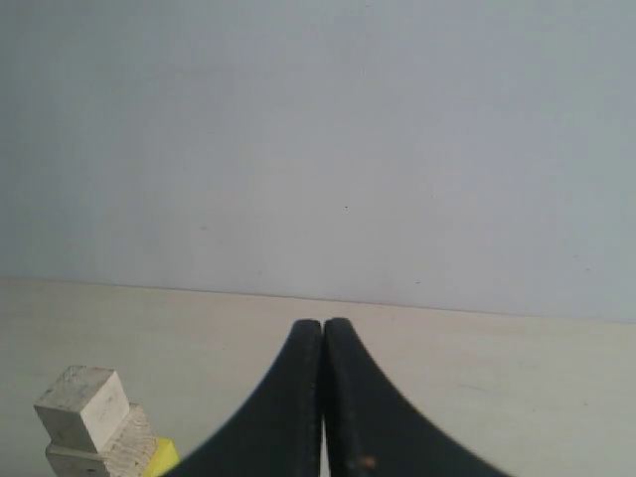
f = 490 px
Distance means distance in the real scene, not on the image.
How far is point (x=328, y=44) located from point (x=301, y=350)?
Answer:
52.1 cm
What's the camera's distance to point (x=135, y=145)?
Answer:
71.9 cm
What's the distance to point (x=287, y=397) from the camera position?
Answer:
8.0 cm
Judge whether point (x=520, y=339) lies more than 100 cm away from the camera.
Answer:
no
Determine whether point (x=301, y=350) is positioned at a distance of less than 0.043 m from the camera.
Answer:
no
